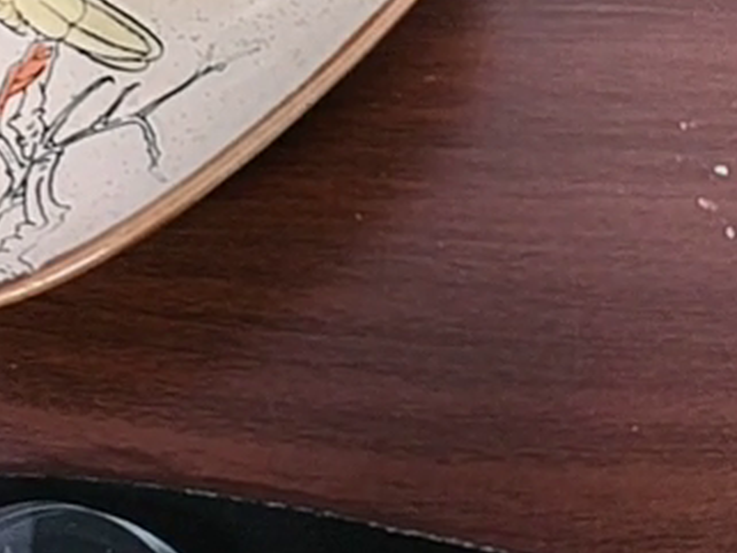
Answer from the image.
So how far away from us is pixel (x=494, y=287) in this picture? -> 13.3 cm
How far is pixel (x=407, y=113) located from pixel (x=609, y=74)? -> 4.2 cm
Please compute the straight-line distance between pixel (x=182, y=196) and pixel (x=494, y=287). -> 5.5 cm
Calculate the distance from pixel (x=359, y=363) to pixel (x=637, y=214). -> 5.7 cm
